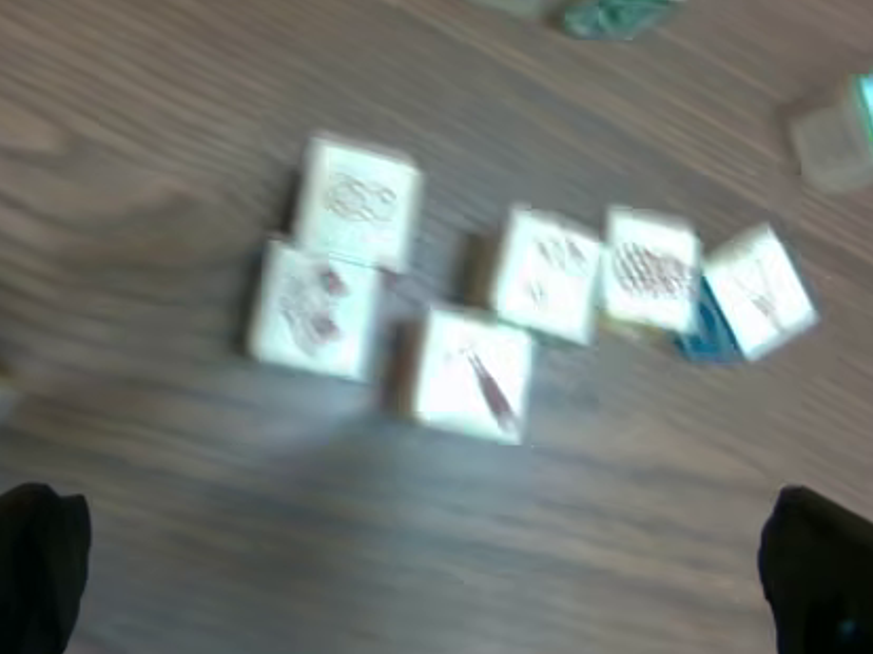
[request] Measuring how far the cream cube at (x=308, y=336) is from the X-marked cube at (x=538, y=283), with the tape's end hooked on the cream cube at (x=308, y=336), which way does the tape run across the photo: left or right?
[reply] right
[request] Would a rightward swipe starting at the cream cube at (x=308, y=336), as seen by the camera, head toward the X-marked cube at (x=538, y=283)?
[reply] yes
